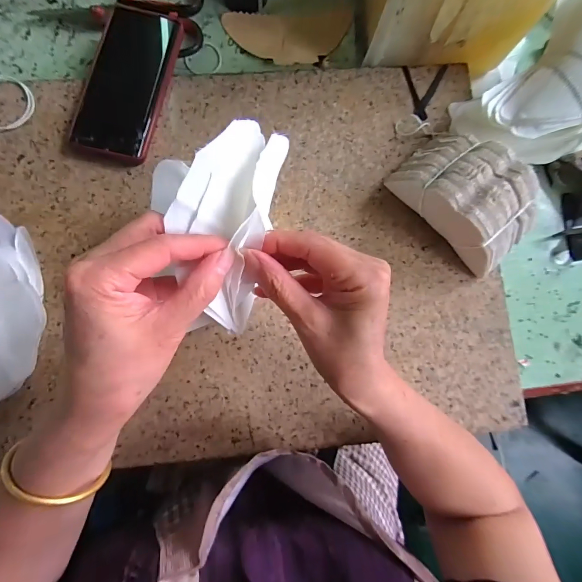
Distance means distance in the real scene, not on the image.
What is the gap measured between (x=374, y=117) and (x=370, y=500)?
0.467 m

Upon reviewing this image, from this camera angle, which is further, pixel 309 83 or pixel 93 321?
pixel 309 83

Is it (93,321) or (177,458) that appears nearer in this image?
(93,321)

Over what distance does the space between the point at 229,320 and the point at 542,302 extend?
0.347 metres

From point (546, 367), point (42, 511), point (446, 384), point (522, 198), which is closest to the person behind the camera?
point (42, 511)

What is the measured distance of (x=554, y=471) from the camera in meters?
1.113

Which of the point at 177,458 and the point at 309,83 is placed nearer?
the point at 177,458

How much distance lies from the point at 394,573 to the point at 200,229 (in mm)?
250

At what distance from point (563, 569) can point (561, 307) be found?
4.931 feet

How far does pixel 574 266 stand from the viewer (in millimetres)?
363

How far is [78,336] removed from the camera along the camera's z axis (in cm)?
15.8

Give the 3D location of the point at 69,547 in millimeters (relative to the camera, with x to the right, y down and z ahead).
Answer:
(-159, 184, 241)

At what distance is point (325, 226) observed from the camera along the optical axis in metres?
0.340

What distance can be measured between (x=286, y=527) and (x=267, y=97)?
403 millimetres

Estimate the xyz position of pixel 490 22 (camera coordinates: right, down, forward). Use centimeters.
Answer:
(19.8, -26.7, 33.3)

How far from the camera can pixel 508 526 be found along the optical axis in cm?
26.5

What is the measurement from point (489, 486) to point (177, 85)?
476 millimetres

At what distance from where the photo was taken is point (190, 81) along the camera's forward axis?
1.174ft

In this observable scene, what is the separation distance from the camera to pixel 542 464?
3.694 ft

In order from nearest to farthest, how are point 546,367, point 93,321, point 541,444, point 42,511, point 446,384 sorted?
point 93,321
point 42,511
point 446,384
point 546,367
point 541,444

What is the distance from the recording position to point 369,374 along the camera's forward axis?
0.201 meters

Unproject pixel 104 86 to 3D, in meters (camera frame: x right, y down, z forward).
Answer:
(-0.187, -0.206, 0.338)

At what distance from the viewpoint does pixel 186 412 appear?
31.1 centimetres
